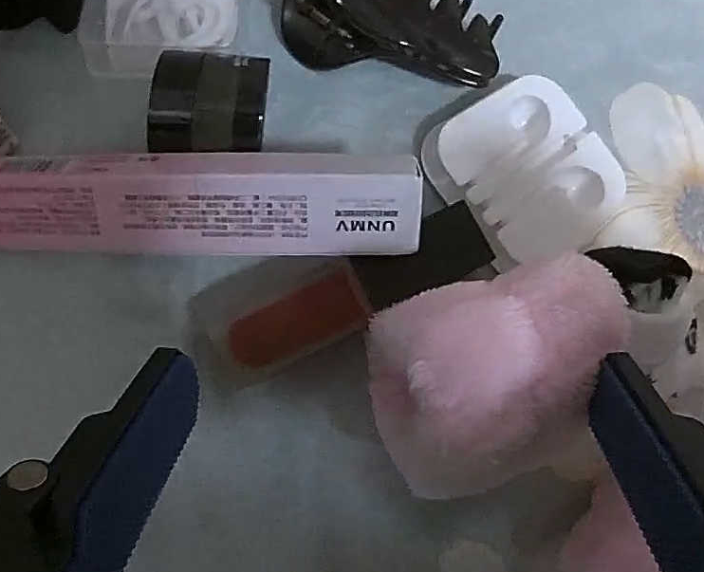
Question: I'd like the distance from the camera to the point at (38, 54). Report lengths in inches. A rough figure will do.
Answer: about 7 inches

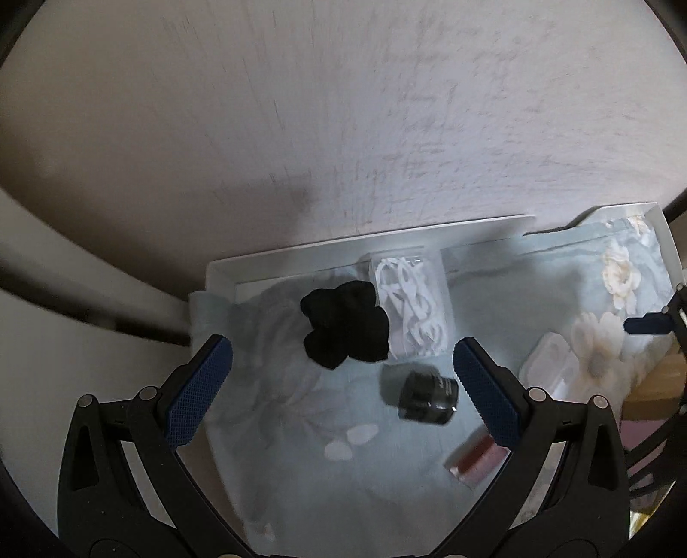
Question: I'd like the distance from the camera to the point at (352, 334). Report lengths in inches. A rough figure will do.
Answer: about 8 inches

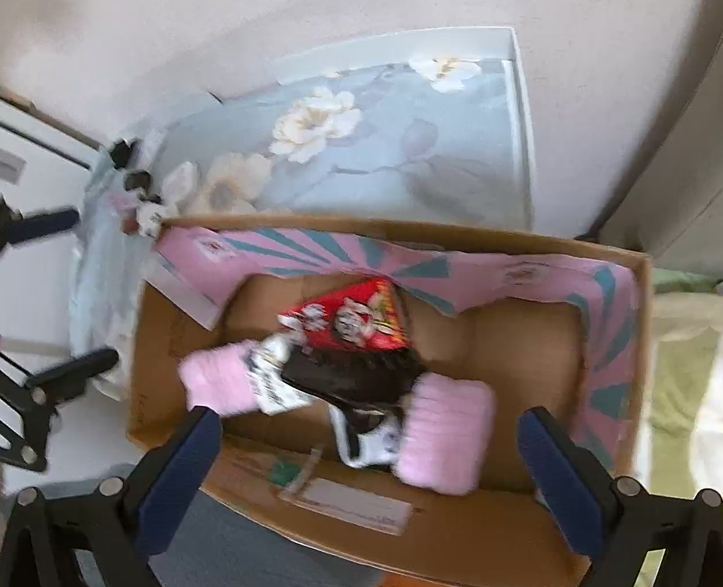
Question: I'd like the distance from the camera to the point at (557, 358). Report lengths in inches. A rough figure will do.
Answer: about 8 inches

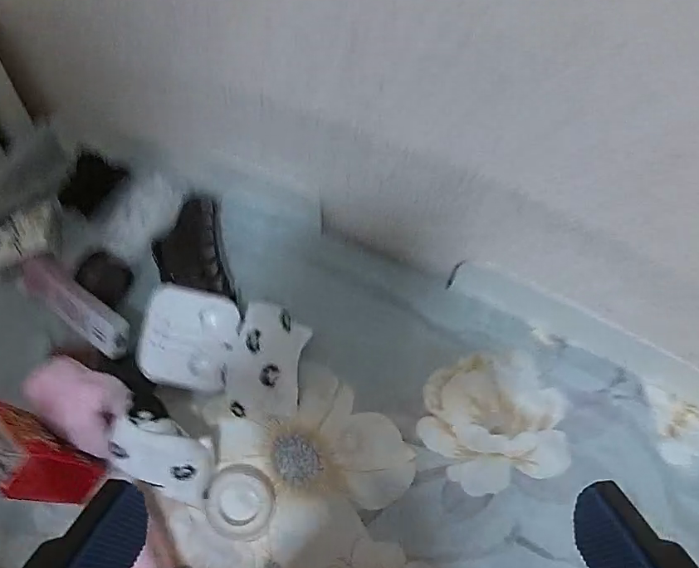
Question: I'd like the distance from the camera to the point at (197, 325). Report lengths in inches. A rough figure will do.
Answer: about 13 inches

